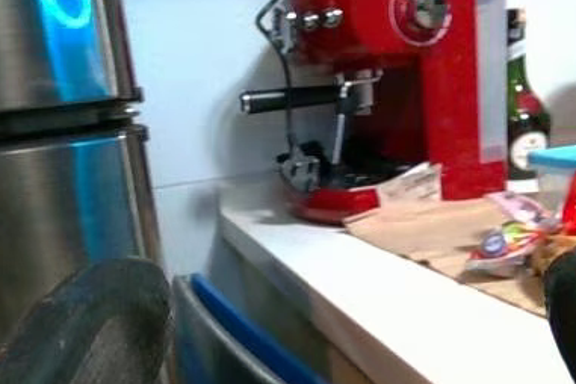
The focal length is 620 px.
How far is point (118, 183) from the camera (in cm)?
22.9
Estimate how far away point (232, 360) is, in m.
0.580
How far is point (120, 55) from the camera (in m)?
0.229
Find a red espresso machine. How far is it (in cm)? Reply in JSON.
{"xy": [407, 37], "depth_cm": 63.6}
